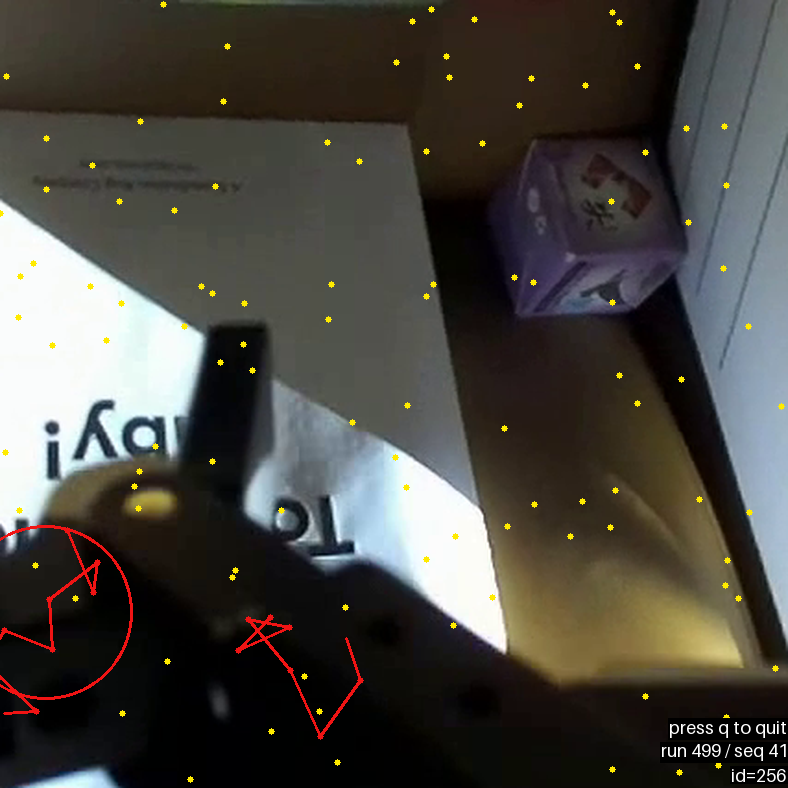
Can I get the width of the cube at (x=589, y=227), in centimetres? about 8.0 centimeters
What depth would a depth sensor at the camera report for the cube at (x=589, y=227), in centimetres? about 55.6 centimeters
